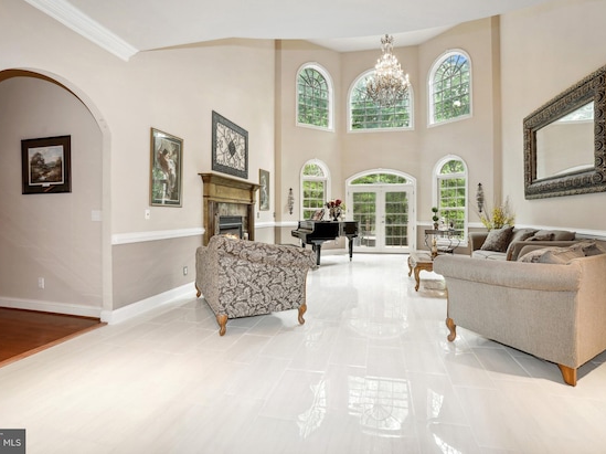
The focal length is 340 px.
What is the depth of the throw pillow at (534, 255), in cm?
242.5
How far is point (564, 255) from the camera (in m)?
2.324
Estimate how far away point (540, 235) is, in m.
4.426
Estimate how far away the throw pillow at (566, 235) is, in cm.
423.8
